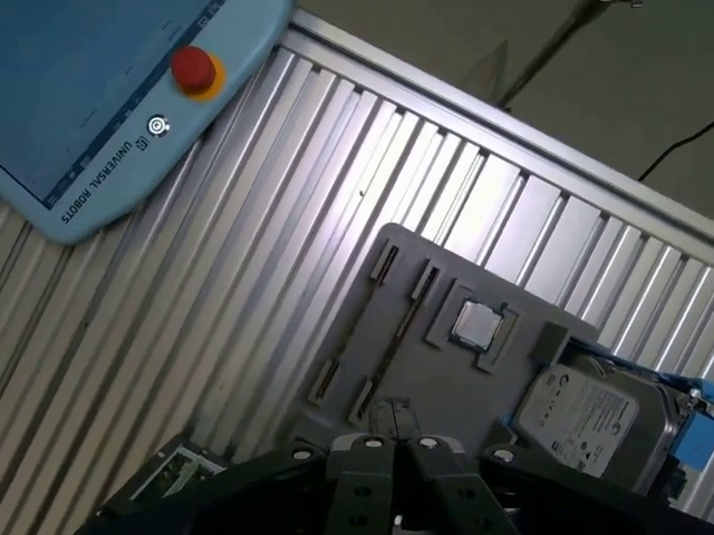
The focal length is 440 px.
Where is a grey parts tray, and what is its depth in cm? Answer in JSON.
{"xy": [432, 331], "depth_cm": 35.8}
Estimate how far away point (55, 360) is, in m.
0.37
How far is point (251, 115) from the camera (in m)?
0.37
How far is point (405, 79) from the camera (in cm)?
37.0
